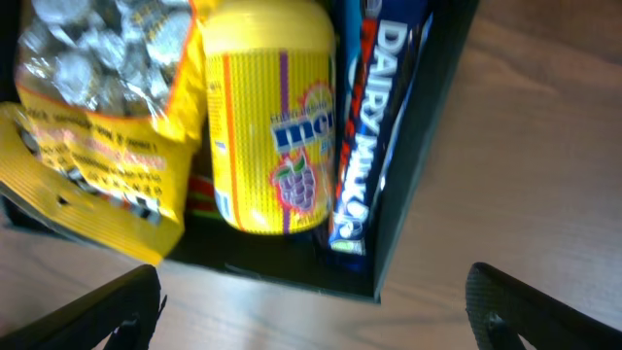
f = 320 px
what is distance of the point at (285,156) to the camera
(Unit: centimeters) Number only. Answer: 11.9
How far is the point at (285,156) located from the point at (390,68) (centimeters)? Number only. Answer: 5.9
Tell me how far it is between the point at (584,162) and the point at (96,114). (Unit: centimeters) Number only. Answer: 27.5
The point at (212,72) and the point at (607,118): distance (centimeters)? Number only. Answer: 21.5
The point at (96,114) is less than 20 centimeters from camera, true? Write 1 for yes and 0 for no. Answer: 1
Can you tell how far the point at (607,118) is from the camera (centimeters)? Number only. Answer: 17.8
